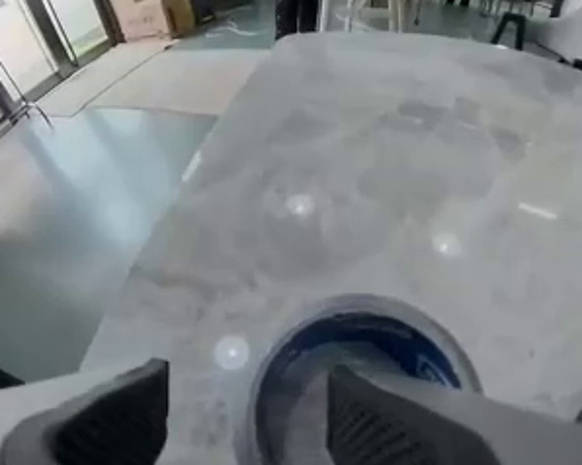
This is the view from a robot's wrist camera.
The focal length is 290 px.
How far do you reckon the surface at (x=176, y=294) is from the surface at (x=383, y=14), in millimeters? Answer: Straight line: 2046 millimeters.
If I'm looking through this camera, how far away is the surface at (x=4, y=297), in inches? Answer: Estimated at 39.3 inches.
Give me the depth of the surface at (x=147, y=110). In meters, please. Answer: 1.889 meters or so.
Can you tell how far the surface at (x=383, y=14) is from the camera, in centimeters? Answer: Close to 155.5 centimeters.
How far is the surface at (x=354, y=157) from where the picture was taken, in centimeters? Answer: About 28.7 centimeters from the camera.
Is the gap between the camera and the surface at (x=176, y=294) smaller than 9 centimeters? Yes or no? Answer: No.
